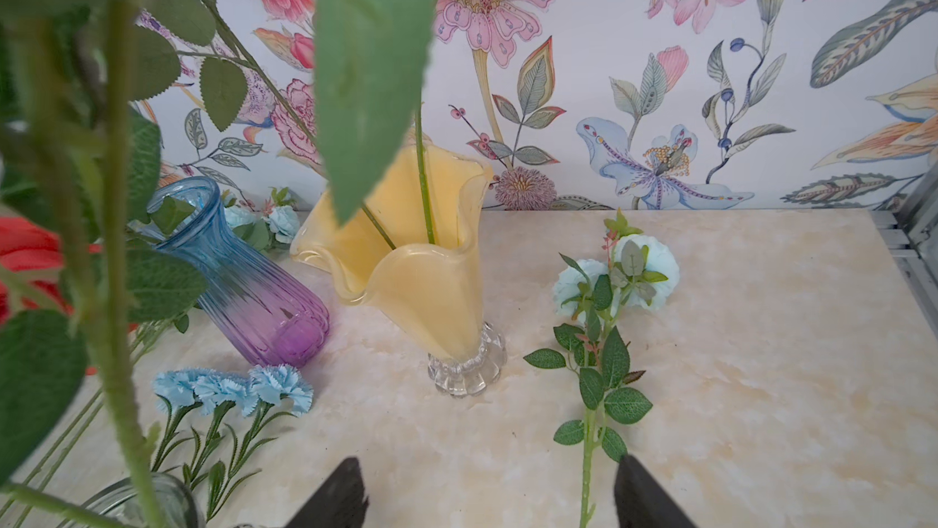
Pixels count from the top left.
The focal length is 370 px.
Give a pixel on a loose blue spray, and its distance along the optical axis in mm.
<614, 279>, 404 mm
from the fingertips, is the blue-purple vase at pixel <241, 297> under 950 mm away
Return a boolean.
True
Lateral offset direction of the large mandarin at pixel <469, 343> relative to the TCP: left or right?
I can't tell, because I don't see any large mandarin.
